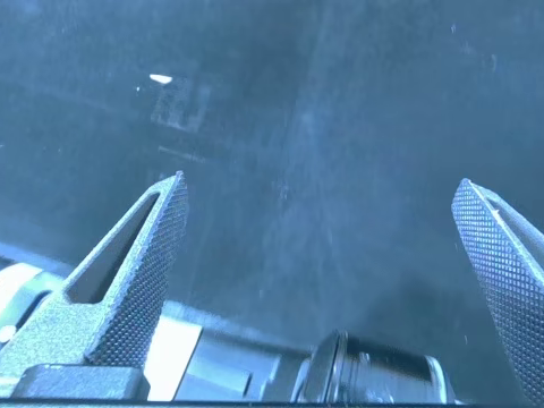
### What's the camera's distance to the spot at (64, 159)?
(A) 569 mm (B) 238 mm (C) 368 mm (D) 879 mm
(C) 368 mm

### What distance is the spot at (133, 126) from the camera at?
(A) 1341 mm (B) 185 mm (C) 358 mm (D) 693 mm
(C) 358 mm

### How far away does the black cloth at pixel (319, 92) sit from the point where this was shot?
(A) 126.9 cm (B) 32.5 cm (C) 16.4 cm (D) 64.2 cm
(B) 32.5 cm

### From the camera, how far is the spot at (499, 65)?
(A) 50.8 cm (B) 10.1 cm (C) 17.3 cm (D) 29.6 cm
(D) 29.6 cm

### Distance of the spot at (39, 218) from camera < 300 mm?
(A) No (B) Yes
(A) No

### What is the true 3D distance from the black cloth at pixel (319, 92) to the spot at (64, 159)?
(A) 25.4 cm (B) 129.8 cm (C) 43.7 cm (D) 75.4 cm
(A) 25.4 cm

